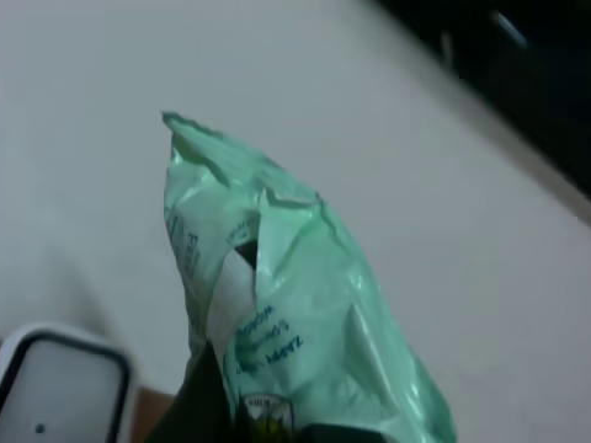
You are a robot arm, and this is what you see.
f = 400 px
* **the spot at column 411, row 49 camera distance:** 304 mm
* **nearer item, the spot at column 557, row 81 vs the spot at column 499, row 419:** the spot at column 557, row 81
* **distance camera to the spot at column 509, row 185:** 370 mm
